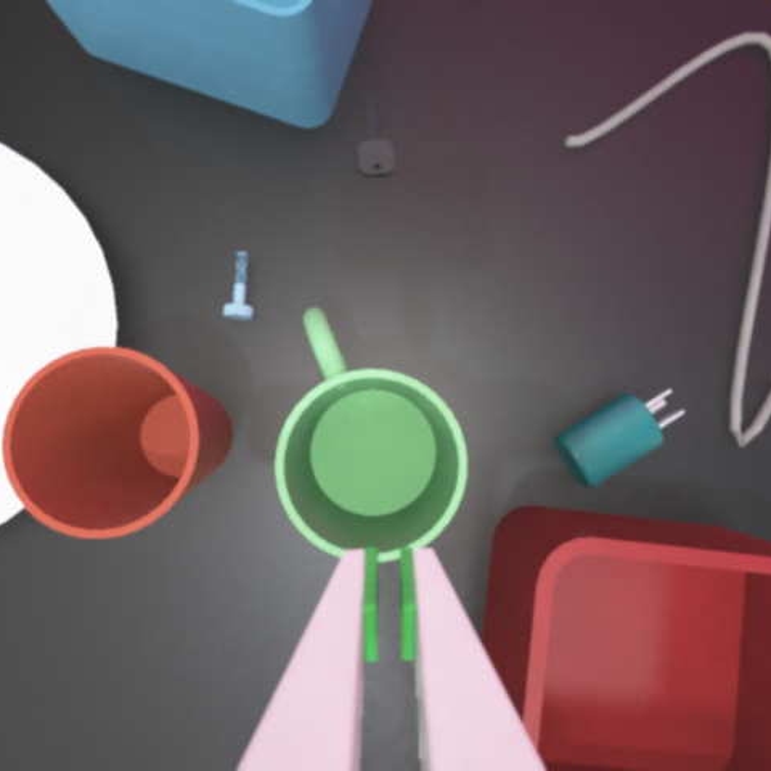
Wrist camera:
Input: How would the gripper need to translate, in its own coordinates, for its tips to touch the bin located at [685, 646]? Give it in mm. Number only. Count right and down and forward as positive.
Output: 158, 168, 116
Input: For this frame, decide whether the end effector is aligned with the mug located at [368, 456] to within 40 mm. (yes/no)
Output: no
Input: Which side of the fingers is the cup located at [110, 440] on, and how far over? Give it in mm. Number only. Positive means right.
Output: -133
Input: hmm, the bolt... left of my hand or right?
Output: left
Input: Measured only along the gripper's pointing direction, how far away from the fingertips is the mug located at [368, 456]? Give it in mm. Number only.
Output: 161
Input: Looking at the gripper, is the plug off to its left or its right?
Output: right
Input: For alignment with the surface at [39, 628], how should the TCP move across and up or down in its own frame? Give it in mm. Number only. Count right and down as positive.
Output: -181, 148
